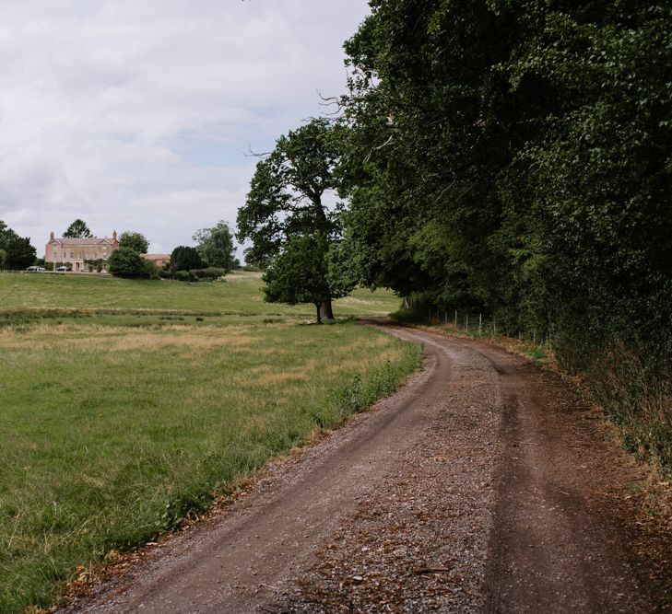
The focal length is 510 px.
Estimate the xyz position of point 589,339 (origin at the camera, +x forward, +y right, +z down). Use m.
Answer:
(14.57, 7.25, 0.92)

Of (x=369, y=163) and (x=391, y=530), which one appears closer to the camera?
(x=391, y=530)

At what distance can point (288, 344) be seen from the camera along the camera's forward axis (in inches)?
1401

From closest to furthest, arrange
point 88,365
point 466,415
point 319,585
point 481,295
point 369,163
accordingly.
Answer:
point 319,585, point 466,415, point 369,163, point 88,365, point 481,295

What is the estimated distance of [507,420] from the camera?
1134 cm

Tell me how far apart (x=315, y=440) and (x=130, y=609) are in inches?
244

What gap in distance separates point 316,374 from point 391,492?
14878mm

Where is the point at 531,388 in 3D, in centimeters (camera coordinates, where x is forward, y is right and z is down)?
(1491, 572, 240)

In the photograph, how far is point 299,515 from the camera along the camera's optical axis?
6.91m

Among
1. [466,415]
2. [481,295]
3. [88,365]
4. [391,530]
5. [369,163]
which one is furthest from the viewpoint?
[481,295]

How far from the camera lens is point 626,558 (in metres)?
5.29

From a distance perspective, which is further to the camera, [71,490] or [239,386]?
[239,386]

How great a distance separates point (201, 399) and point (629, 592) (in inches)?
583

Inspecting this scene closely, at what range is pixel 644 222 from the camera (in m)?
8.17

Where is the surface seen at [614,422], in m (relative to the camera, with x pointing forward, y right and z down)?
(10.46, 5.72, 2.37)

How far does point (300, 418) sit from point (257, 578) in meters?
7.85

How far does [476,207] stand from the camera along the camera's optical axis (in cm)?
1962

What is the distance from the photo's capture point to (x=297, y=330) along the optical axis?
1870 inches

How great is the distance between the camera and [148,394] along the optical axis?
18.8 meters

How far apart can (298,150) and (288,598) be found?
45.8m

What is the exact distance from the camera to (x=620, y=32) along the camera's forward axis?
6.98 m

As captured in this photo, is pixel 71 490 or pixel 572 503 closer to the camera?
pixel 572 503

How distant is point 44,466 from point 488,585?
33.4 ft
